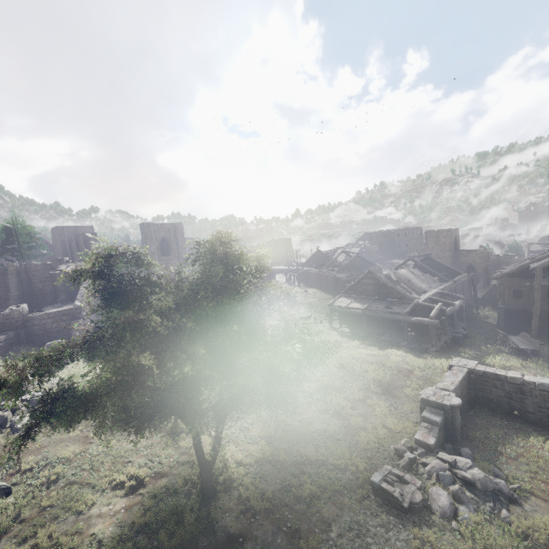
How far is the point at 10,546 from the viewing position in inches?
337

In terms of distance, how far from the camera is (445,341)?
2470cm

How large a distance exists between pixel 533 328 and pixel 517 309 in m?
3.00

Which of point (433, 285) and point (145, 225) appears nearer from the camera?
point (433, 285)

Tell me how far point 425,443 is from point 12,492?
55.6ft

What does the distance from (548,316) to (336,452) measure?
30.4 m

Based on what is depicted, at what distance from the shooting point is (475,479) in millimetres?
10609

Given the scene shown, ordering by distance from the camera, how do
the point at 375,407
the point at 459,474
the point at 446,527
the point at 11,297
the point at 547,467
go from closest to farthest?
1. the point at 446,527
2. the point at 459,474
3. the point at 547,467
4. the point at 375,407
5. the point at 11,297

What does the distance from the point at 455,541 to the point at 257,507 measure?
6440mm

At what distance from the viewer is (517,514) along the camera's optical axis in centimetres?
971

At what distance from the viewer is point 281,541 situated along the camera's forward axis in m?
8.63

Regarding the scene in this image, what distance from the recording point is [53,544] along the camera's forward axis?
8.64 meters

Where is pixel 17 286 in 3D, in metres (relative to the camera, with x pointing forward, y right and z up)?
(31.33, -29.32, -1.32)

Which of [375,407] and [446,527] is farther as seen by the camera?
[375,407]

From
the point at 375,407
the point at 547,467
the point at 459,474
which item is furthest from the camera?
the point at 375,407

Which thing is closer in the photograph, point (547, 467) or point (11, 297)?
point (547, 467)

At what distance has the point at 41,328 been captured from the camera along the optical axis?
25109 mm

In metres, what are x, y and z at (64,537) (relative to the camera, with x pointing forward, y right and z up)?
(8.88, -6.78, -8.50)

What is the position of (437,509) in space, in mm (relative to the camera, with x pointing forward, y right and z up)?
(9734, 5795, -8320)

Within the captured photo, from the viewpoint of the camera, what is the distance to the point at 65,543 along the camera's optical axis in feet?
28.0

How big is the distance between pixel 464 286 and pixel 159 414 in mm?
38347

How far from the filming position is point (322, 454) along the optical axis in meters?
12.4

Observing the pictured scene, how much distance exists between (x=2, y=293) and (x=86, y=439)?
1174 inches
